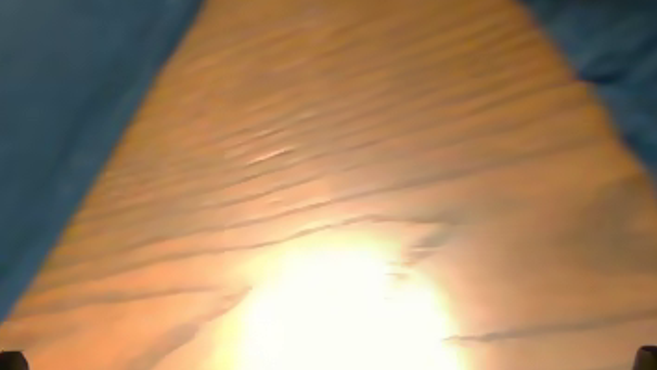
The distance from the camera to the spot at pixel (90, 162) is 24.5 centimeters.
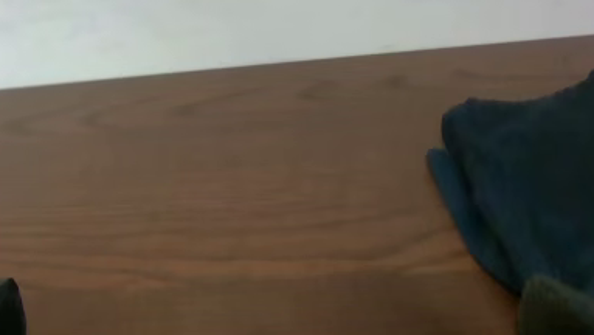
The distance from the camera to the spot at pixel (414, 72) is 54.5 centimeters.
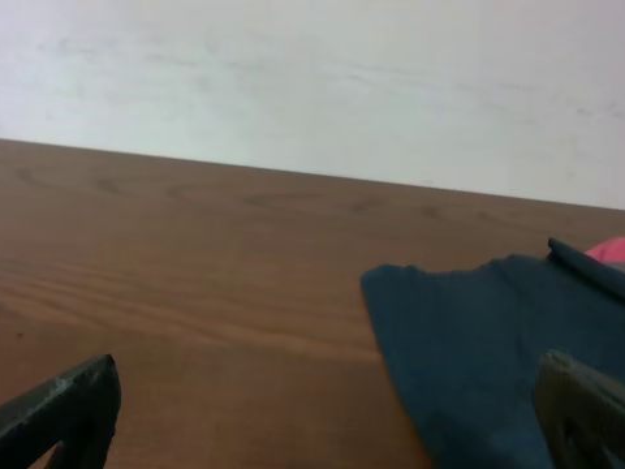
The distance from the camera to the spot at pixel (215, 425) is 26.5 centimeters.
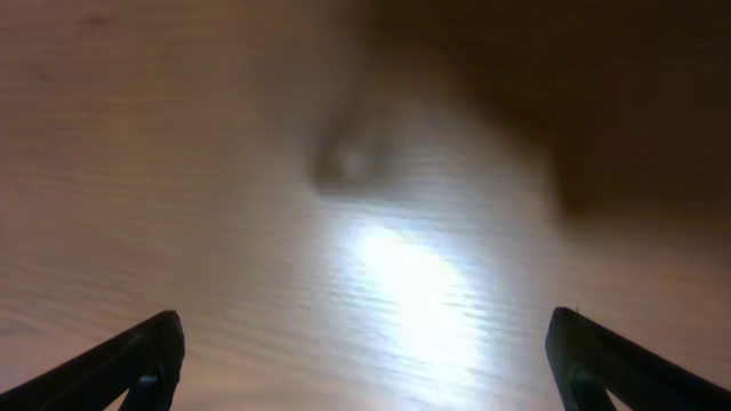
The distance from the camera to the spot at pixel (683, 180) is 10.2 centimeters.
